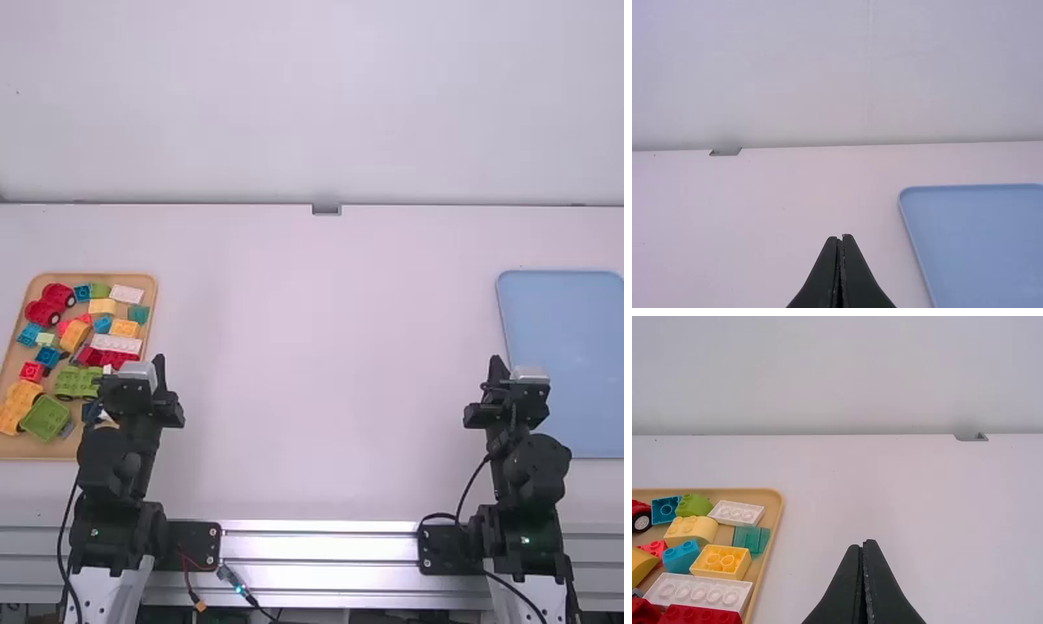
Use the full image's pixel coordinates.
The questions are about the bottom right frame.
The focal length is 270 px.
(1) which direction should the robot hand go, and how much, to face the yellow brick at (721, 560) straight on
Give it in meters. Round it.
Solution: 0.14 left and 0.14 down
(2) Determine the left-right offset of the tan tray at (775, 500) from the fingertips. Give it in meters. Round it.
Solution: 0.12 left
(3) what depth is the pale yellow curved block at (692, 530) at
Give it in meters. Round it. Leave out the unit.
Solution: 0.32
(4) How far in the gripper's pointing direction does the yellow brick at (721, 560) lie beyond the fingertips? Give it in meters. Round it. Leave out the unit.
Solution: 0.13
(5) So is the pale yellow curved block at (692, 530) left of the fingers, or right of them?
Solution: left
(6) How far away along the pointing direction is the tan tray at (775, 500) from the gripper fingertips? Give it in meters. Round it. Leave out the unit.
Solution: 0.26
